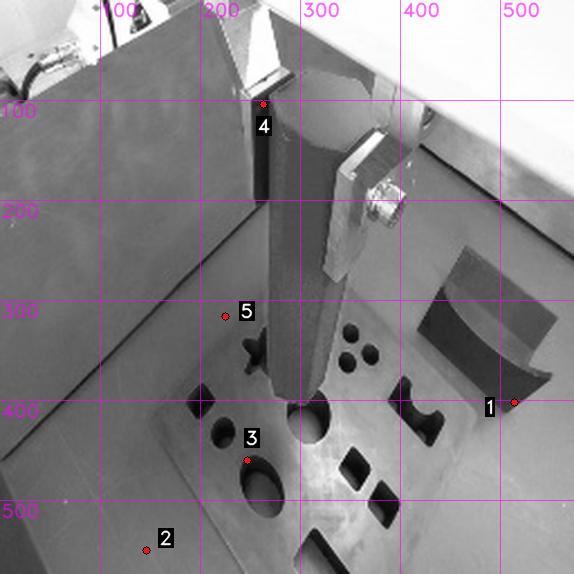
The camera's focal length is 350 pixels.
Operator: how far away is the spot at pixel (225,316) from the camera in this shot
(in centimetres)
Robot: 43.1 cm
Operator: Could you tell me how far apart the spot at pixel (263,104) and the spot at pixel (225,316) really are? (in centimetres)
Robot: 31.2 cm
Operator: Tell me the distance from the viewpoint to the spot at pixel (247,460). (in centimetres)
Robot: 32.3 cm
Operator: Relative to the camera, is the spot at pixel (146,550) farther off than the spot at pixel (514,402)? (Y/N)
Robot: N
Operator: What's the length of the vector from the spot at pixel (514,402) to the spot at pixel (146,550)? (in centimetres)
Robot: 39.1 cm
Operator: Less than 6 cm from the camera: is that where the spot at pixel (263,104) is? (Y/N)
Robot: N
